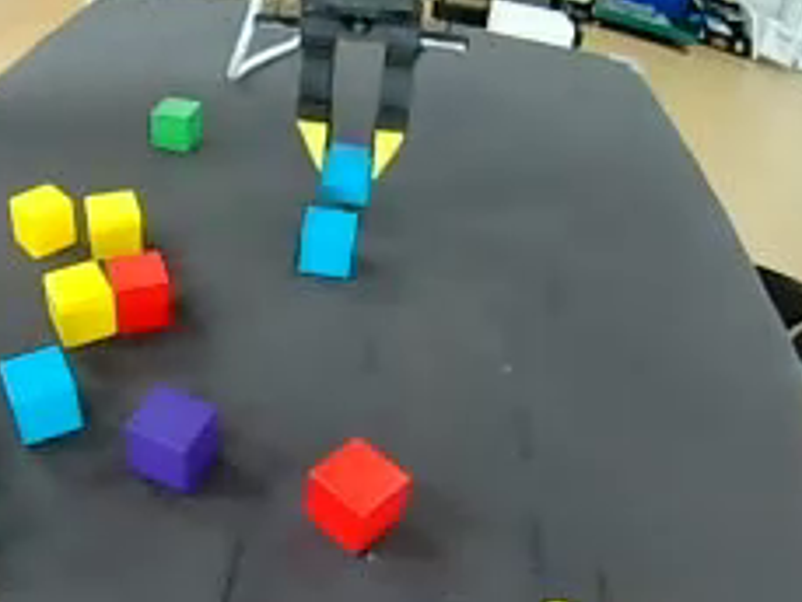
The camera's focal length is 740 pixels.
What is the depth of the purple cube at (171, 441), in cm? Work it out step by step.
Actual size: about 4.0 cm
Opposite edges: (152, 481), (193, 399)
Size in pixels = sqrt((193 - 152)^2 + (481 - 399)^2) = 92 px
Depth = focal length * actual size / size in pixels = 740 * 4.0 / 92 = 32.2 cm
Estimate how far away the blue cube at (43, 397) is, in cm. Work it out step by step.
Actual size: about 3.8 cm
Opposite edges: (30, 356), (56, 436)
Size in pixels = sqrt((56 - 30)^2 + (436 - 356)^2) = 84 px
Depth = focal length * actual size / size in pixels = 740 * 3.8 / 84 = 33.5 cm
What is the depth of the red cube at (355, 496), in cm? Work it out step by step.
Actual size: about 3.9 cm
Opposite edges: (323, 529), (389, 462)
Size in pixels = sqrt((389 - 323)^2 + (529 - 462)^2) = 94 px
Depth = focal length * actual size / size in pixels = 740 * 3.9 / 94 = 30.7 cm
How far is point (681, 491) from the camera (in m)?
0.327
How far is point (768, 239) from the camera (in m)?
2.046
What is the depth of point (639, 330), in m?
0.416
